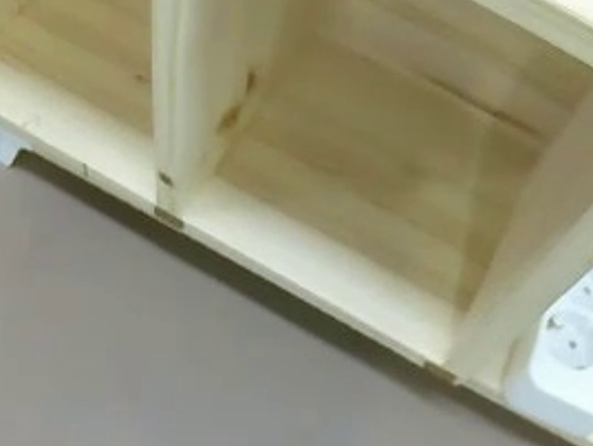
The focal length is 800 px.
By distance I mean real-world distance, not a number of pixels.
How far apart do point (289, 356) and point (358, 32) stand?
0.227 meters

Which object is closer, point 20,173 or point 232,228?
point 232,228

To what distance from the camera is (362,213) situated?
19.76 inches

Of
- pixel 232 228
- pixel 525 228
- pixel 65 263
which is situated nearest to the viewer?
pixel 525 228

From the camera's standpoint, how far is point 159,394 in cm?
49.7

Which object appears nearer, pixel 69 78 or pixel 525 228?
pixel 525 228

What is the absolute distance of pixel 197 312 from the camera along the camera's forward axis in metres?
0.527

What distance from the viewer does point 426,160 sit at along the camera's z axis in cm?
52.6

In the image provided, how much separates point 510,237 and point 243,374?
19.3 cm

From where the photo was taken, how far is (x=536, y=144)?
0.538m

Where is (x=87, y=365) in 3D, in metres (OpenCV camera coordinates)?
(-0.136, 0.091, 0.500)

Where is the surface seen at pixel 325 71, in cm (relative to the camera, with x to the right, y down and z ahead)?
(2.0, -10.5, 54.7)

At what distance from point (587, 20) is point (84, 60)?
1.237 feet

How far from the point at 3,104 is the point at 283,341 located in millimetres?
245

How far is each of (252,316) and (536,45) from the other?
257mm

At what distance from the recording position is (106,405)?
49.0 cm

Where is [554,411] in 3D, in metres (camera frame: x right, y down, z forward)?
(0.158, 0.114, 0.460)

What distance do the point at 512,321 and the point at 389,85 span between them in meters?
0.219

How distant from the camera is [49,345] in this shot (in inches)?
19.78

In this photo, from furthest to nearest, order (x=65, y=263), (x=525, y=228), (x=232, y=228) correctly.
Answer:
(x=65, y=263) > (x=232, y=228) > (x=525, y=228)

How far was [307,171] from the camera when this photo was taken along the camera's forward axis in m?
0.510

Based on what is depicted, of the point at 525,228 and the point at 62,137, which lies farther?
the point at 62,137

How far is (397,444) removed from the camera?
0.505 m
